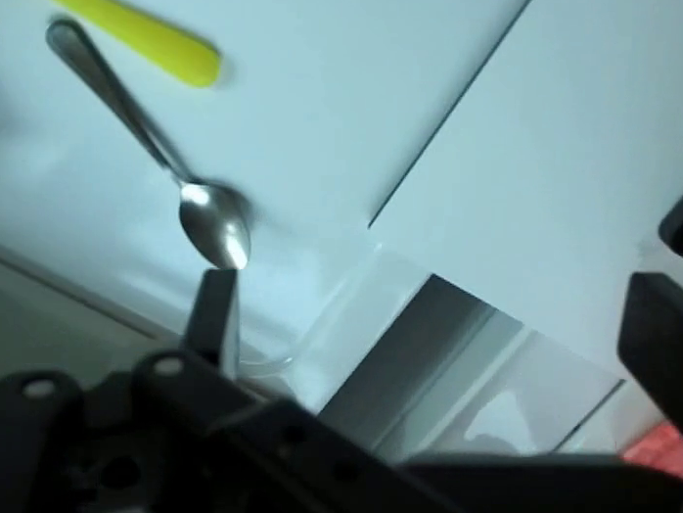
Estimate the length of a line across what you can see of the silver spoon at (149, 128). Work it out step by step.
Actual span ≈ 16.3 cm
Edge pixels: (70, 19), (247, 264)
Apparent span = √((247 - 70)² + (264 - 19)²) = 302 px
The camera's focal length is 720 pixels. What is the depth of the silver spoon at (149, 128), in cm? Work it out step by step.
Distance from the camera = focal length × actual span / apparent span = 720 × 16.3 / 302 = 38.9 cm
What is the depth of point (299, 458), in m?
0.087
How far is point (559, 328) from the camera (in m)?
0.439
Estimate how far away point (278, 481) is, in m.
0.083
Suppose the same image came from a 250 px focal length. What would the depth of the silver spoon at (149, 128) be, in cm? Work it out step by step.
Distance from the camera = focal length × actual span / apparent span = 250 × 16.3 / 302 = 13.5 cm
